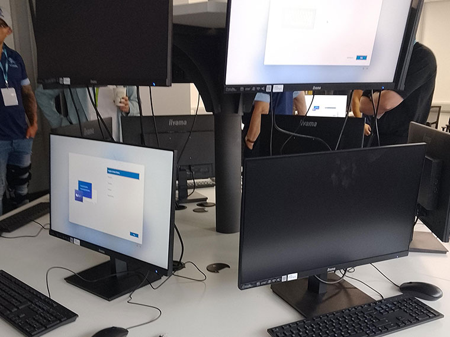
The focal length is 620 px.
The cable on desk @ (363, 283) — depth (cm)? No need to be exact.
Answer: approx. 183 cm
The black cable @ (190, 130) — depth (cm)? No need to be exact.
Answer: approx. 249 cm
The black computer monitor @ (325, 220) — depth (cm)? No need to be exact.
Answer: approx. 168 cm
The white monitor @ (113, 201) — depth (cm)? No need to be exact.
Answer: approx. 175 cm
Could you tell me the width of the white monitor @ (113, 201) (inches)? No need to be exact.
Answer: approx. 20 in
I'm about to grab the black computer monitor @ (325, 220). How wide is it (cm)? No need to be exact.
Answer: approx. 57 cm
